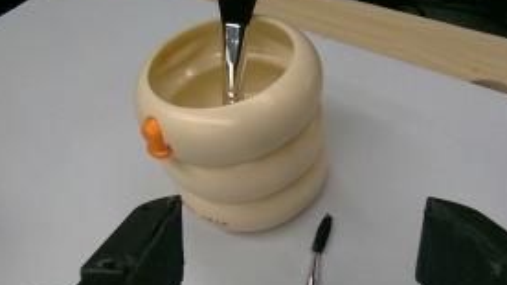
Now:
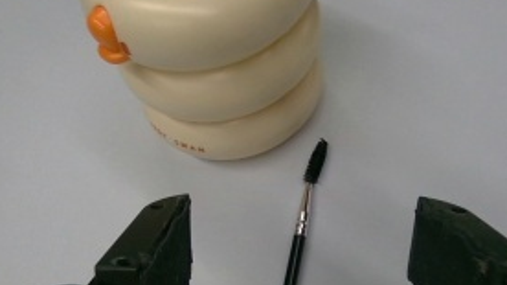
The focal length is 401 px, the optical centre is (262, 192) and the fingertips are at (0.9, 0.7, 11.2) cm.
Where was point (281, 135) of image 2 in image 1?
[293, 210]
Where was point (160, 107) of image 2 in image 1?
[192, 190]
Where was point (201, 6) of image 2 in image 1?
[230, 119]
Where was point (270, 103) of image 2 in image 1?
[283, 187]
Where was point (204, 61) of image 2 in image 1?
[231, 158]
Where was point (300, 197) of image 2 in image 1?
[308, 265]
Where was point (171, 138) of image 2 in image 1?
[199, 214]
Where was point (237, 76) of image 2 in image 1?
[257, 167]
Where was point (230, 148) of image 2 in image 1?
[249, 222]
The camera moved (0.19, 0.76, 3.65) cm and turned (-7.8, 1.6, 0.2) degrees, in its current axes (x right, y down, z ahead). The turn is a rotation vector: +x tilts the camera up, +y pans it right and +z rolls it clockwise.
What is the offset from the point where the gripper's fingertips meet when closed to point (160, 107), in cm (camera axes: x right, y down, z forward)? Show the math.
Match in image 1: (192, 190)
Lens distortion: small
Corrected for the turn = (192, 190) rotated by (7.8, -1.6, -0.2) degrees = (180, 135)
Parallax in y = 135 - 107 = 28 px
Pixels from centre = 135 - 192 = -57 px
Depth = (focal length · move down - pixels from centre · move ahead) / parallax = (401 · 0.76 - (-57) · 3.65) / 28 = (304.76 - (-208.05)) / 28 = 512.81 / 28 = 18.3 cm
Right of the camera = (x - centre x) · depth / focal length = (160 - 262) · 18.3 / 401 = -4.7 cm
Down from the camera = (y - centre y) · depth / focal length = (107 - 192) · 18.3 / 401 = -3.9 cm
From the fingertips = (right, down, depth) - fingertips = (-4.7, -3.9, 18.3) - (0.9, 0.7, 11.2) = (-5.6, -4.6, 7.1) cm
Is that point where the fingertips would close? no
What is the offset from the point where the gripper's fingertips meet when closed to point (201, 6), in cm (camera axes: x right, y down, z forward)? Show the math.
Match in image 1: (230, 119)
Lens distortion: small
Corrected for the turn = (230, 119) rotated by (7.8, -1.6, -0.2) degrees = (217, 61)
Parallax in y = 61 - 6 = 55 px
Pixels from centre = 61 - 192 = -131 px
Depth = (focal length · move down - pixels from centre · move ahead) / parallax = (401 · 0.76 - (-131) · 3.65) / 55 = (304.76 - (-478.15)) / 55 = 782.91 / 55 = 14.2 cm
Right of the camera = (x - centre x) · depth / focal length = (201 - 262) · 14.2 / 401 = -2.2 cm
Down from the camera = (y - centre y) · depth / focal length = (6 - 192) · 14.2 / 401 = -6.6 cm
From the fingertips = (right, down, depth) - fingertips = (-2.2, -6.6, 14.2) - (0.9, 0.7, 11.2) = (-3.1, -7.3, 3.0) cm
Is that point where the fingertips would close? no
